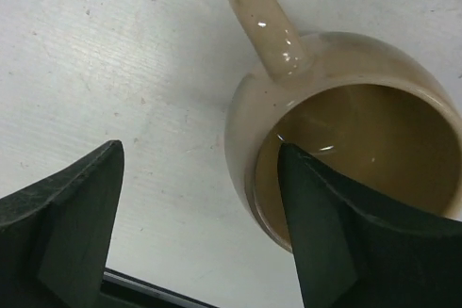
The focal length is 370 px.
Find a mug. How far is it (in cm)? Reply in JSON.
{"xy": [344, 96], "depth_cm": 20.7}
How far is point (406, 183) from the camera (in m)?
0.169
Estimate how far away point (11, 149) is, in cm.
24.5
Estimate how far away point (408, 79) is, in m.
0.129
